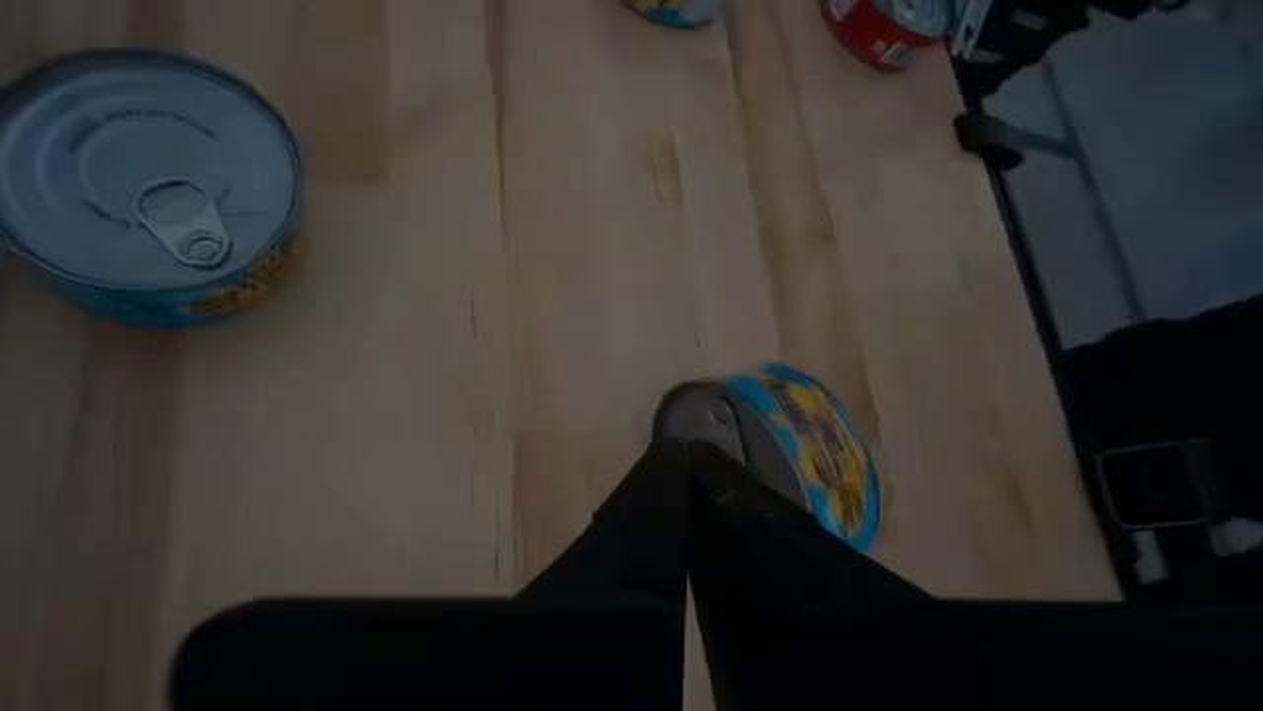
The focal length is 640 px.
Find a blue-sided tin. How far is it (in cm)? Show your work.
Position in the image: (150, 166)
Edges: (150, 52), (150, 324)
Apparent size = 324 - 52 = 272 px
True size ≈ 8.9 cm
Distance from the camera = focal length · true size / apparent size = 640 · 8.9 / 272 = 20.9 cm
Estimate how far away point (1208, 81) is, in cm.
287.7
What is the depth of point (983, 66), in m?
0.607
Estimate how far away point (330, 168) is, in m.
0.252
